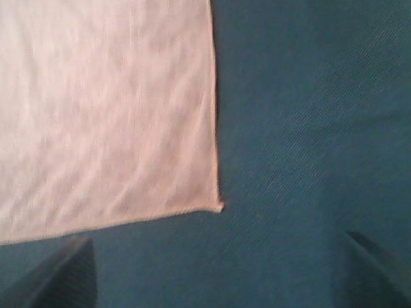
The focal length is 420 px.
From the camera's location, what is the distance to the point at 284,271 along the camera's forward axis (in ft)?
0.95

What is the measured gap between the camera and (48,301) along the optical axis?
8.9 cm

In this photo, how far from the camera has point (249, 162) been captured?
326mm

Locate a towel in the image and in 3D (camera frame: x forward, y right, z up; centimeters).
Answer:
(76, 103), at (40.2, -12.2, 4.7)

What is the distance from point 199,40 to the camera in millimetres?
383

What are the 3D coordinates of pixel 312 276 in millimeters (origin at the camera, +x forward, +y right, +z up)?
(283, 71, -81)

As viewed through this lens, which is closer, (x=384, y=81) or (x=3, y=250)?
(x=384, y=81)

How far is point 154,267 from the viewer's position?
12.67 inches

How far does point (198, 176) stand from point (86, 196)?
0.329 feet

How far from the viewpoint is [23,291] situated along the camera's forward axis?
8.7 centimetres

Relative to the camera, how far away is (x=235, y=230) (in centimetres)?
31.1

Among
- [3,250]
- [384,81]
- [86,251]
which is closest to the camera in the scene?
[86,251]

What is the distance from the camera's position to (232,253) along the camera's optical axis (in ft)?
1.00

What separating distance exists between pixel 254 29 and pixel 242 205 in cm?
15.6

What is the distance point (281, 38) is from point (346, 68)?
0.06 metres

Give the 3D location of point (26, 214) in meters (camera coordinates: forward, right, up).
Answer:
(0.378, -0.158, -0.053)

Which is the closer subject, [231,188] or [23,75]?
[231,188]

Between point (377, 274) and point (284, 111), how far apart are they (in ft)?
0.81
